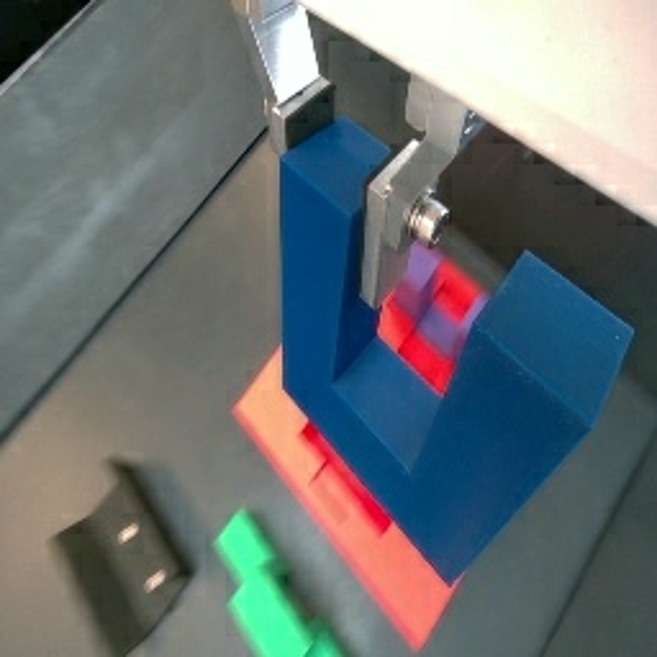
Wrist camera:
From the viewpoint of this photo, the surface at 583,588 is 355 mm away.
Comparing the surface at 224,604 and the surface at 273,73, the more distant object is the surface at 224,604.
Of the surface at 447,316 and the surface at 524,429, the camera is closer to the surface at 524,429.
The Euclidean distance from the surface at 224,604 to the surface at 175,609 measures 52 mm.
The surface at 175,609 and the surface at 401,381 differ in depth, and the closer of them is the surface at 401,381.
